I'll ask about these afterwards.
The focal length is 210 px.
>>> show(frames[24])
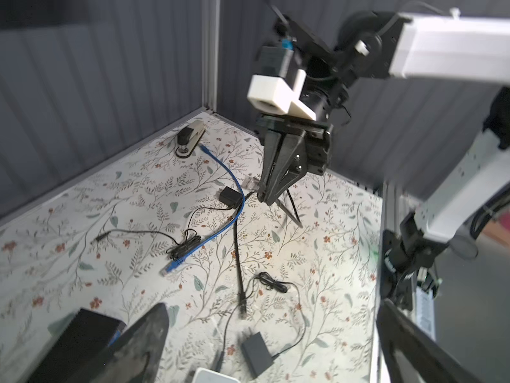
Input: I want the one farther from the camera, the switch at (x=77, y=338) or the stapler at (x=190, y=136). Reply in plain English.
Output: The stapler is more distant.
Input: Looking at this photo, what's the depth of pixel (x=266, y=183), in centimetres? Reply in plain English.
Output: It's about 25.2 centimetres away.
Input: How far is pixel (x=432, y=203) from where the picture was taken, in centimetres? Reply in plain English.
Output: It's roughly 37.8 centimetres from the lens.
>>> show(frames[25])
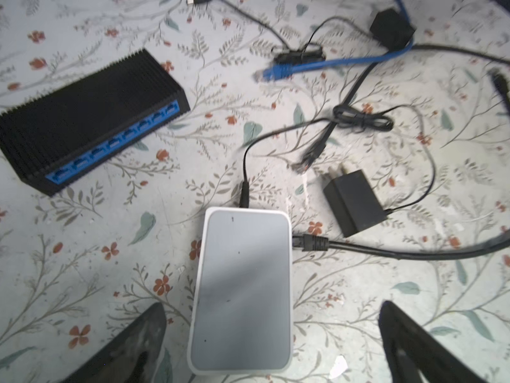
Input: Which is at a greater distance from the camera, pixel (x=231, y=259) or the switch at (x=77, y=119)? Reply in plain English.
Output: The switch at (x=77, y=119) is the more distant one.
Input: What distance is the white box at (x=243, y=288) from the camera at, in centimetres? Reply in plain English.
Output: Somewhere near 15.7 centimetres.
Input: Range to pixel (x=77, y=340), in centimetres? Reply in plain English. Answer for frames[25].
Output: Estimated at 15.9 centimetres.
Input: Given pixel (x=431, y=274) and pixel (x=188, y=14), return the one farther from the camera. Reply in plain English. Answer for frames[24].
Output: The more distant is pixel (x=188, y=14).
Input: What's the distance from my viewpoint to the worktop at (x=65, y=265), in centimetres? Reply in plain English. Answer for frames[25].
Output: Estimated at 17.6 centimetres.
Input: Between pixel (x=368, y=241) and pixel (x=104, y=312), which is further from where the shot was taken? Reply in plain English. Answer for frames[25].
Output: It's pixel (x=368, y=241).
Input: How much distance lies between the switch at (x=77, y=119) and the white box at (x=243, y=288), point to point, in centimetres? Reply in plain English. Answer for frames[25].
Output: Close to 18.9 centimetres.
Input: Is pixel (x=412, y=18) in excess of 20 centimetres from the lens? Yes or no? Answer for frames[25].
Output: yes
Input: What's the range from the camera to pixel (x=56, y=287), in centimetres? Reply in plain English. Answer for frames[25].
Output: Its depth is about 17.1 centimetres.
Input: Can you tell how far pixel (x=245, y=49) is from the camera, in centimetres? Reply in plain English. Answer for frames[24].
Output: Somewhere near 71.0 centimetres.
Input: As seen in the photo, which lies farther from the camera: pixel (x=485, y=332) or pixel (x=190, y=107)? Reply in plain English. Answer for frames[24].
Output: That would be pixel (x=190, y=107).
